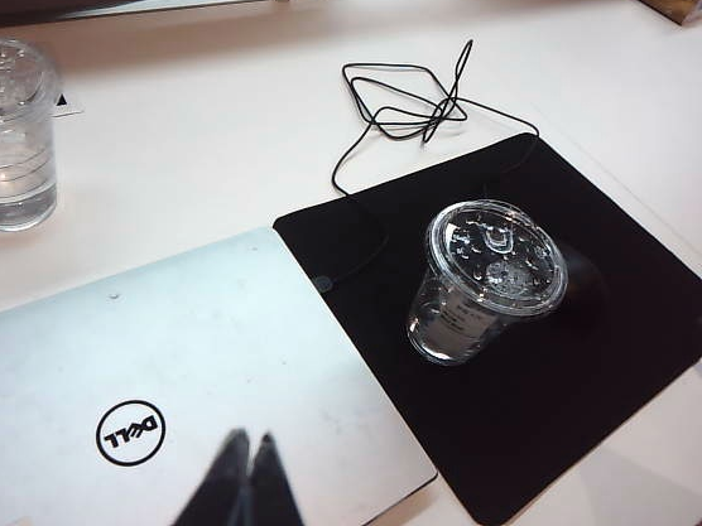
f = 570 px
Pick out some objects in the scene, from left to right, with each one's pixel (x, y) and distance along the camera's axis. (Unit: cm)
1. clear plastic cup: [491, 268], 37.4 cm
2. black mouse pad: [499, 426], 42.0 cm

